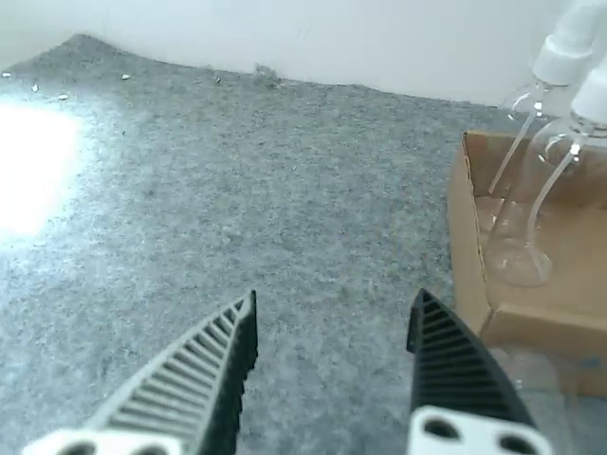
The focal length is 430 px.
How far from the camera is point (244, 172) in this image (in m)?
0.35

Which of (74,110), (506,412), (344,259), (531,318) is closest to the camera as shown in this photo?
(506,412)

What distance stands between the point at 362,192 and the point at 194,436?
0.897 ft

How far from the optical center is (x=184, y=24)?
1.653 ft

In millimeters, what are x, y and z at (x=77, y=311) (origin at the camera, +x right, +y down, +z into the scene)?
(-126, 45, 241)

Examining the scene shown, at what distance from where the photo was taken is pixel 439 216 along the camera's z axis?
0.32 meters

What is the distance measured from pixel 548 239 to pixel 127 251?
0.925 ft

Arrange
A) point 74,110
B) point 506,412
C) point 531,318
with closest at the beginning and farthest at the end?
1. point 506,412
2. point 531,318
3. point 74,110

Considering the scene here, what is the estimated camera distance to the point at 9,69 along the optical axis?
1.534 feet

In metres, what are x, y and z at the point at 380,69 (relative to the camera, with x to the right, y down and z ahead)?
(0.085, -0.174, 0.465)

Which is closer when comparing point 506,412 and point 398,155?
point 506,412

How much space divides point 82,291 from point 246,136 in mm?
199

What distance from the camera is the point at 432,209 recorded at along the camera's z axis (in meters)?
0.32

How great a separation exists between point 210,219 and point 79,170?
12.3 centimetres

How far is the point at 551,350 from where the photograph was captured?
0.638 feet

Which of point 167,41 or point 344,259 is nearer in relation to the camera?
point 344,259

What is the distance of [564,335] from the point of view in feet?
0.61

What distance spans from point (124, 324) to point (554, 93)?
0.857 ft

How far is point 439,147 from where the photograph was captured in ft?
1.28

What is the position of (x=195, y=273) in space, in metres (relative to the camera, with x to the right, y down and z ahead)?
(-0.066, 0.027, 0.264)

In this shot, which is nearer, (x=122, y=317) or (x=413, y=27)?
(x=122, y=317)

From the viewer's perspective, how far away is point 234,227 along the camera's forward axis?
0.974ft

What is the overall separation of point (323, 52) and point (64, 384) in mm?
403
